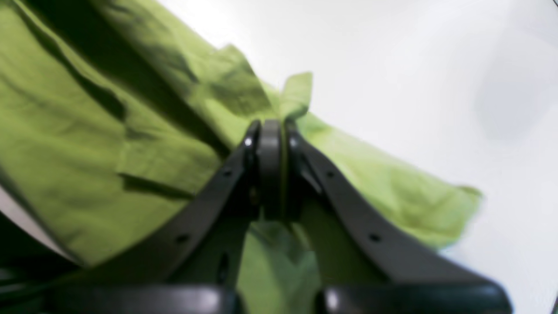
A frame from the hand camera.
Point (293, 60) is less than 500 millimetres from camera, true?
Yes.
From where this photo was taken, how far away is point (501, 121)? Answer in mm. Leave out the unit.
236
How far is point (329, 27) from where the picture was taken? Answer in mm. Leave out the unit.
242
